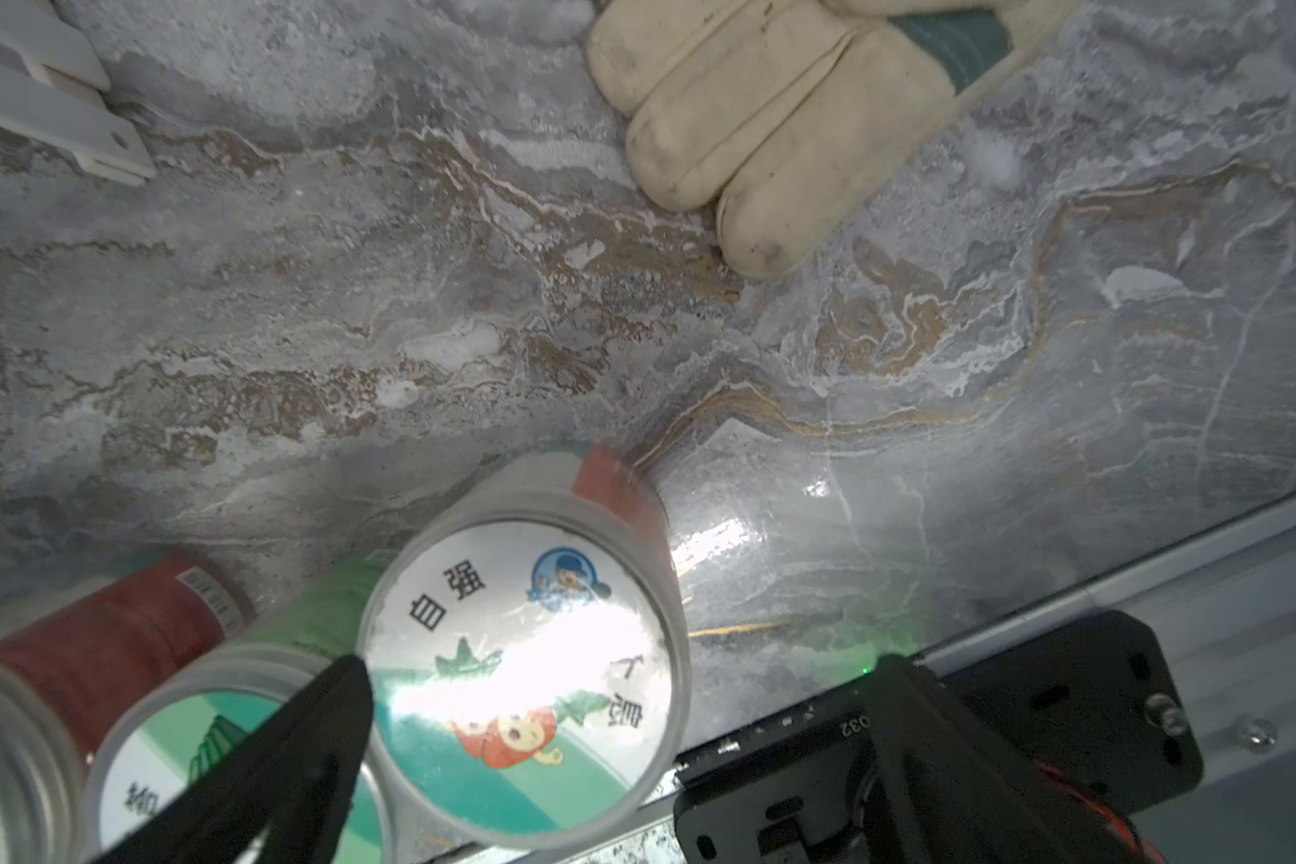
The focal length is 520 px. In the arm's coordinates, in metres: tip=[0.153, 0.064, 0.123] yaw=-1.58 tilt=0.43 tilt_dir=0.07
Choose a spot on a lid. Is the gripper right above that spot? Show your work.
Lid: at (513, 632)
Going straight down, the gripper lands at: (632, 633)
Error right in the image ≈ -0.027 m
Error up in the image ≈ 0.000 m
Image right, in the arm's axes = (cos(yaw), sin(yaw)) = (cos(-1.58), sin(-1.58)) = (-0.009, -1.000)
Image up, in the arm's axes = (-sin(yaw), cos(yaw)) = (1.000, -0.009)
Move = error right · image right + error up · image up = -0.027 · (-0.009, -1.000) + 0.000 · (1.000, -0.009) = (0.000, 0.027) m
Goal = tip + move = (0.153, 0.064) + (0.000, 0.027) = (0.153, 0.091) m
Distance to move = √(0.000² + 0.027²) = 0.027 m
Lined up (within 0.02 m)? 0.027 ≥ 0.02, so no
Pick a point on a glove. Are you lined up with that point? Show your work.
Glove: at (785, 60)
Going straight down, the gripper lands at: (632, 633)
Error right in the image ≈ 0.052 m
Error up in the image ≈ 0.162 m
Image right, in the arm's axes = (cos(yaw), sin(yaw)) = (cos(-1.58), sin(-1.58)) = (-0.009, -1.000)
Image up, in the arm's axes = (-sin(yaw), cos(yaw)) = (1.000, -0.009)
Move = error right · image right + error up · image up = 0.052 · (-0.009, -1.000) + 0.162 · (1.000, -0.009) = (0.162, -0.053) m
Goal = tip + move = (0.153, 0.064) + (0.162, -0.053) = (0.315, 0.011) m
Distance to move = √(0.162² + (-0.053)²) = 0.170 m
Lined up (within 0.02 m)? 0.170 ≥ 0.02, so no
